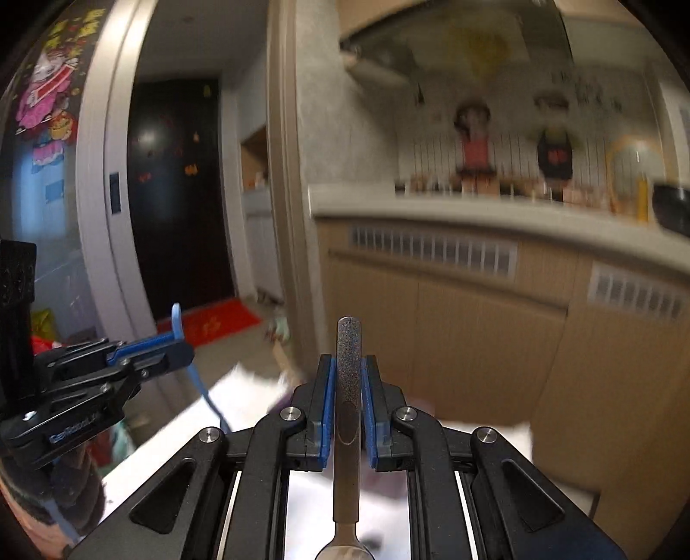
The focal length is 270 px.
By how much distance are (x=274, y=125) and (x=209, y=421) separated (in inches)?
41.65

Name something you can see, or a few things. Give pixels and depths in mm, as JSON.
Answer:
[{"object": "speckled-handled metal spoon", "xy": [347, 388], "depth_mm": 114}]

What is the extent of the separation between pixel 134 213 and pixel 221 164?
2.900 ft

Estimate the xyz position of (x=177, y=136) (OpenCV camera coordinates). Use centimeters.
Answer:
(-147.4, -135.7, 167.0)

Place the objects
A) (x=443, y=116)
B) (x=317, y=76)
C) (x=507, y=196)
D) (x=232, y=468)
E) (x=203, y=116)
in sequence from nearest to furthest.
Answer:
(x=232, y=468), (x=507, y=196), (x=317, y=76), (x=443, y=116), (x=203, y=116)

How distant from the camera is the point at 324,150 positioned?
102.9cm

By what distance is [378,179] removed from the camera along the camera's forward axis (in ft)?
4.181

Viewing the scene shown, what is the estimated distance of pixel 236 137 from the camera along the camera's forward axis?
1912mm

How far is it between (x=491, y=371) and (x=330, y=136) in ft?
3.588

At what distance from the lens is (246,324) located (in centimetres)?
191.8

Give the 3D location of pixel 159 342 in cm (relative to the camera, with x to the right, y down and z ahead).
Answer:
(-11.5, 3.1, 13.3)

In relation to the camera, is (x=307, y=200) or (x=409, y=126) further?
(x=409, y=126)

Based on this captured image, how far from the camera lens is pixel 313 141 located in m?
0.980

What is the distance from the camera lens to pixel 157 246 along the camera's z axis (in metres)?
1.854

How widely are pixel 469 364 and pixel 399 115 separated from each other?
130.2cm

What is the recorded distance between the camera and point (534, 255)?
0.490 metres

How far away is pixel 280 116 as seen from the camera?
0.863 meters

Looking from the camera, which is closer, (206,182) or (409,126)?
(409,126)
